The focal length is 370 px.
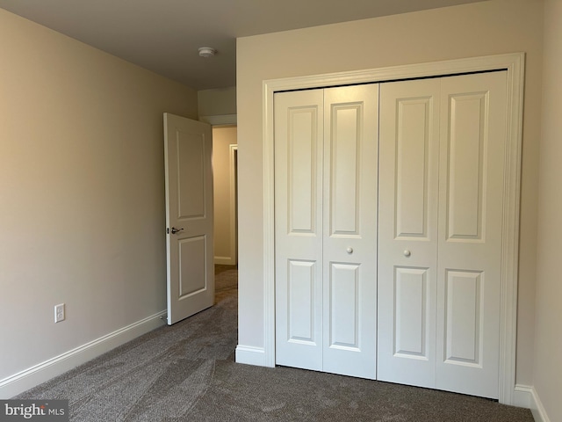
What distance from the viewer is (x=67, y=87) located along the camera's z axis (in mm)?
2691

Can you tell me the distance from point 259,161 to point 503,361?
1977 millimetres

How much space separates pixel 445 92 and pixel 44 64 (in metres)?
2.61

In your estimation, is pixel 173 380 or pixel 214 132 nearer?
pixel 173 380

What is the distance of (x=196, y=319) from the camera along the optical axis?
3723mm

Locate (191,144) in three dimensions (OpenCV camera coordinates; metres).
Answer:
(-0.90, -0.67, 3.79)

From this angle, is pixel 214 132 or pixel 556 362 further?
pixel 214 132

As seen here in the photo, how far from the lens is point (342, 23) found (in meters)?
2.43

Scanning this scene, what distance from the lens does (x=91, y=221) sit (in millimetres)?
2883

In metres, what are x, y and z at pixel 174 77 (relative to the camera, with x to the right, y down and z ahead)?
(-1.05, -1.30, 3.67)

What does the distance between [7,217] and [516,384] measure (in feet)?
10.5

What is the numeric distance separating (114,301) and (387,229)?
2.29 metres

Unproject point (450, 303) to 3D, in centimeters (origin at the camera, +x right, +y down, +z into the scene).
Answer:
(104, 57, 230)

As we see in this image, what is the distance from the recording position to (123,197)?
3.19m

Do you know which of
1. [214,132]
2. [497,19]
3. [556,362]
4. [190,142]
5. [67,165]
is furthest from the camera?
[214,132]

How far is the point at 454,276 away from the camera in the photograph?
229cm

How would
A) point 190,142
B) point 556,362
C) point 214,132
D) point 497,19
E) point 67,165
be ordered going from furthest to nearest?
point 214,132 → point 190,142 → point 67,165 → point 497,19 → point 556,362

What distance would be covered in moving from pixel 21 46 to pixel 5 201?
0.99m

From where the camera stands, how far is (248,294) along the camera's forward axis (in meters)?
2.74

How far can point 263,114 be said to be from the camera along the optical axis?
8.64ft

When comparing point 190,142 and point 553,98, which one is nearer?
point 553,98

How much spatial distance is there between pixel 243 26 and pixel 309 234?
1456 millimetres

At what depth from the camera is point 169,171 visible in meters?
3.48
